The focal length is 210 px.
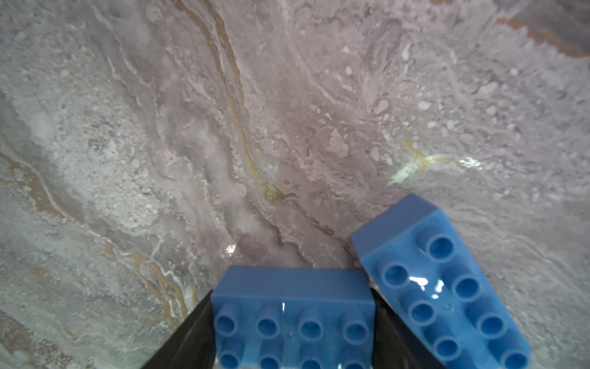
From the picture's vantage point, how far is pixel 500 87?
0.247ft

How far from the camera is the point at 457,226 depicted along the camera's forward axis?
87 millimetres

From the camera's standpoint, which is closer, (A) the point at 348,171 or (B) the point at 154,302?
(A) the point at 348,171

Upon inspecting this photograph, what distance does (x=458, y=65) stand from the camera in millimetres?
75

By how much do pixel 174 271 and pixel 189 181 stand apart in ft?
0.15

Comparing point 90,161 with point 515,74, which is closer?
point 515,74

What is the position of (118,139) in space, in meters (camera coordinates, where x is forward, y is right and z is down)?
(0.093, -0.078, -0.018)

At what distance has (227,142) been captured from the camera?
89 mm

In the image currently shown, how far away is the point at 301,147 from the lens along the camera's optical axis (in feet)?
0.28

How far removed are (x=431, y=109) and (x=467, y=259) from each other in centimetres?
5.1

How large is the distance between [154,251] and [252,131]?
7.5cm

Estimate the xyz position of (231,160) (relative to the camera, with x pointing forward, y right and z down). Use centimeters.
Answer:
(9.0, -2.7, -0.9)

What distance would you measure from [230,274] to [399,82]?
10.2 centimetres

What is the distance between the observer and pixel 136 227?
10.1 centimetres

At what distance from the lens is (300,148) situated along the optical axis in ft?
0.28

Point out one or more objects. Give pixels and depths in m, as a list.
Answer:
- blue brick (292,307): 0.080 m

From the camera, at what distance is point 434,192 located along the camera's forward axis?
3.34 inches
